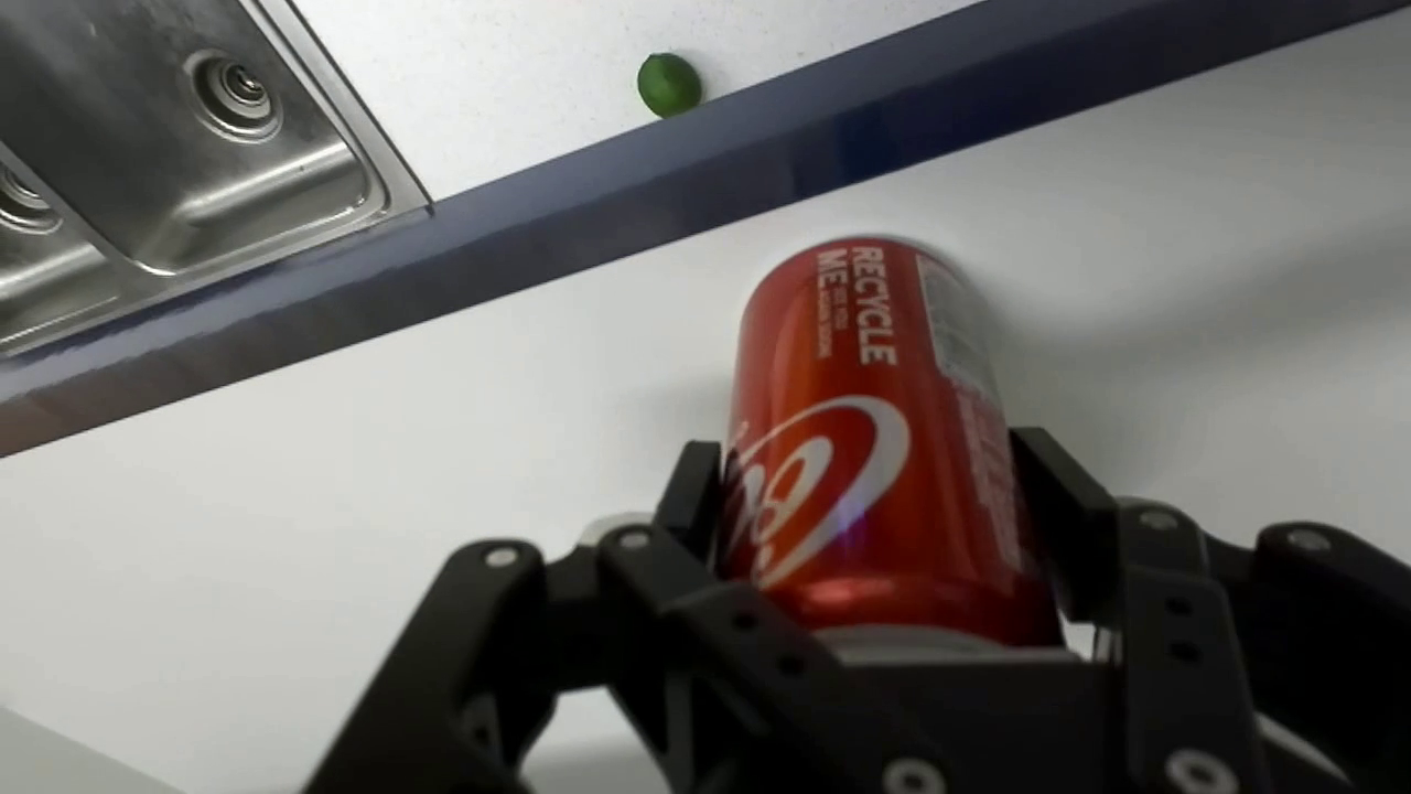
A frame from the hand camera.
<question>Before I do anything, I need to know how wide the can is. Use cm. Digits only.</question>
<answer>5.2</answer>
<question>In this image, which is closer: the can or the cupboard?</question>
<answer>can</answer>
